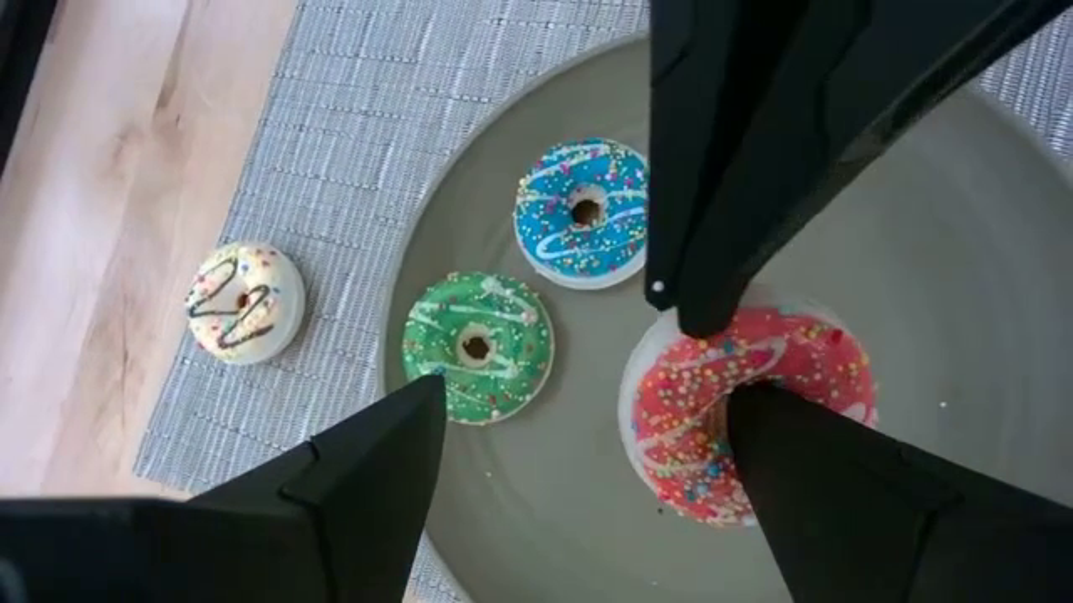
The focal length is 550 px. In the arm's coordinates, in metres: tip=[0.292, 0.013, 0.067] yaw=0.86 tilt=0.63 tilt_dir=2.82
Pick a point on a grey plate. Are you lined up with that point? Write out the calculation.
Grey plate: pixel (990, 285)
Spot straight below the gripper: (628, 413)
Gap right in the picture ≈ 0.100 m
Gap up in the picture ≈ 0.033 m
Picture right, in the arm's axes = (cos(yaw), sin(yaw)) = (cos(0.86), sin(0.86)) = (0.652, 0.758)
Picture up, in the arm's axes = (-sin(yaw), cos(yaw)) = (-0.758, 0.652)
Move = gap right × picture right + gap up × picture up = 0.100 × (0.652, 0.758) + 0.033 × (-0.758, 0.652) = (0.040, 0.097) m
Goal = tip + move = (0.292, 0.013) + (0.040, 0.097) = (0.332, 0.110) m
Distance to move = √(0.040² + 0.097²) = 0.105 m
Lined up (within 0.02 m)? 0.105 ≥ 0.02, so no
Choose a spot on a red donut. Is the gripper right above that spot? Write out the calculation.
Red donut: pixel (684, 404)
Spot straight below the gripper: (628, 413)
Gap right in the picture ≈ 0.018 m
Gap up in the picture ≈ -0.001 m
Picture right, in the arm's axes = (cos(yaw), sin(yaw)) = (cos(0.86), sin(0.86)) = (0.652, 0.758)
Picture up, in the arm's axes = (-sin(yaw), cos(yaw)) = (-0.758, 0.652)
Move = gap right × picture right + gap up × picture up = 0.018 × (0.652, 0.758) + (-0.001) × (-0.758, 0.652) = (0.012, 0.013) m
Goal = tip + move = (0.292, 0.013) + (0.012, 0.013) = (0.304, 0.026) m
Distance to move = √(0.012² + 0.013²) = 0.018 m
Lined up (within 0.02 m)? 0.018 < 0.02, so yes
